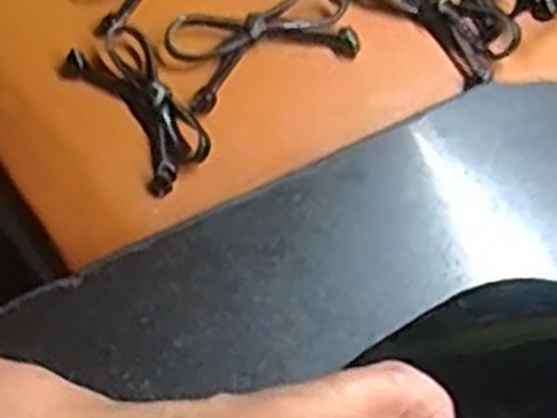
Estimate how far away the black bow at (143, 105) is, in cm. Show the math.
Edge pixels: (70, 49), (174, 184)
Real span ≈ 6.9 cm
Span in the image = √((174 - 70)² + (184 - 49)²) = 170 px
Focal length ≈ 970 px
Distance from the camera = focal length · real span / span in the image = 970 · 6.9 / 170 = 39.4 cm
